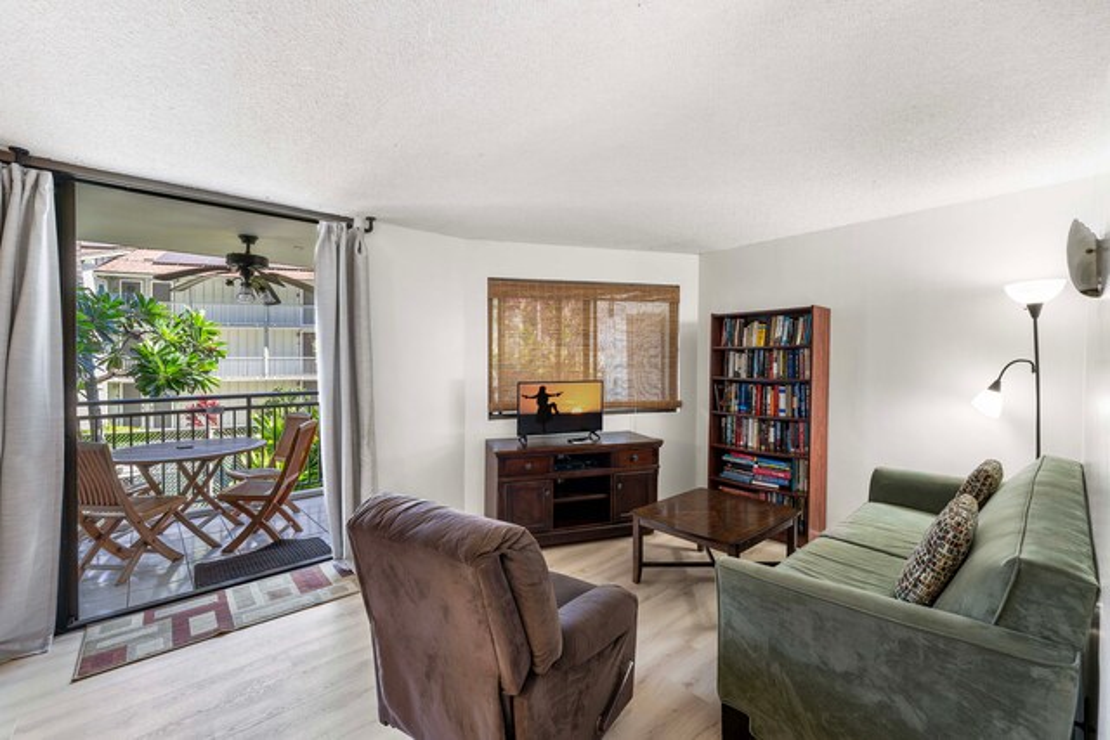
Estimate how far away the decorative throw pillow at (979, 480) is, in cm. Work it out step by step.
Edge pixels: (955, 496), (1001, 464)
Physical span ≈ 25.5 cm
Apparent span = sqrt((1001 - 955)^2 + (496 - 464)^2) = 56 px
Focal length ≈ 490 px
Distance = focal length * physical span / apparent span = 490 * 25.5 / 56 = 223.1 cm
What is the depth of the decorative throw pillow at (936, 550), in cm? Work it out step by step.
Edge pixels: (974, 498), (906, 602)
Physical span ≈ 38.6 cm
Apparent span = sqrt((974 - 906)^2 + (602 - 498)^2) = 124 px
Distance = focal length * physical span / apparent span = 490 * 38.6 / 124 = 152.5 cm
